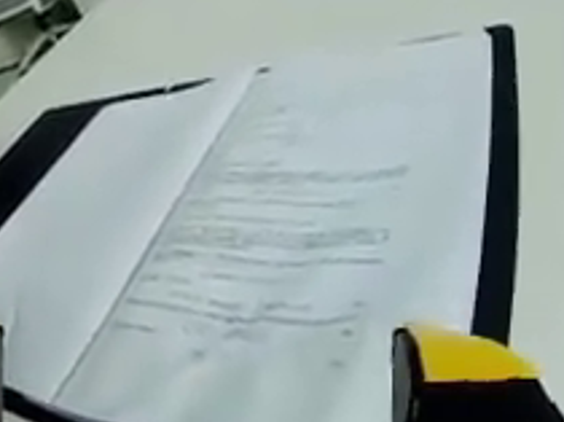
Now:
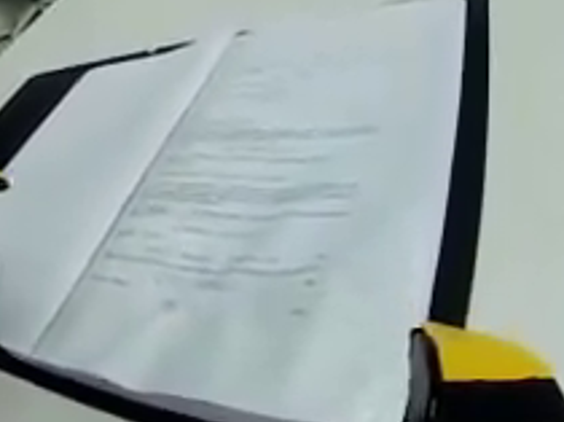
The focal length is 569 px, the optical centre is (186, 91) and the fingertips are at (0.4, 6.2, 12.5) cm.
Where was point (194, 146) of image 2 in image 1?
[218, 189]
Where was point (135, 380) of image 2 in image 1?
out of view
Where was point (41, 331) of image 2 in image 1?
[63, 379]
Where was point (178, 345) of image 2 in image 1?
[208, 396]
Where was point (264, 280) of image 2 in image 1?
[297, 330]
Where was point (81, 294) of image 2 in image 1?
[105, 341]
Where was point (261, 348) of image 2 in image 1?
[296, 400]
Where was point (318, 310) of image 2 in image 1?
[356, 361]
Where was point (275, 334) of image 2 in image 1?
[310, 386]
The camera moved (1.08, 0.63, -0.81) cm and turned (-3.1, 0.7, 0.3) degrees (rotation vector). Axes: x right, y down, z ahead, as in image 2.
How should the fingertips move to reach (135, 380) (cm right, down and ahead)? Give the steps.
In image 1: out of view, so can't triangulate
Estimated depth ~ 22.4 cm
Right of the camera ~ -2.2 cm
Down from the camera ~ 12.6 cm
From the fingertips = (right, down, depth) - fingertips = (-2.2, 12.6, 22.4) - (0.4, 6.2, 12.5) = (-2.6, 6.4, 9.9) cm
Between the fingers? no
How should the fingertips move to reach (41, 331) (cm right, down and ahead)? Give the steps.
In image 1: (63, 379)
Lens distortion: large, but it mostly cancels out here
Corrected for the turn = (63, 379) rotated by (3.1, -0.7, -0.3) degrees = (60, 343)
Shift in x = 60 - 41 = 19 px
Pixels from centre = 60 - 186 = -126 px
Depth = (focal length * move right - pixels from centre * move ahead) / shift = (569 * 1.08 - (-126) * (-0.81)) / 19 = (614.52 - 102.06) / 19 = 512.46 / 19 = 27.0 cm
Right of the camera ~ -7.5 cm
Down from the camera ~ 12.5 cm
From the fingertips = (right, down, depth) - fingertips = (-7.5, 12.5, 27.0) - (0.4, 6.2, 12.5) = (-7.9, 6.3, 14.5) cm
Between the fingers? no
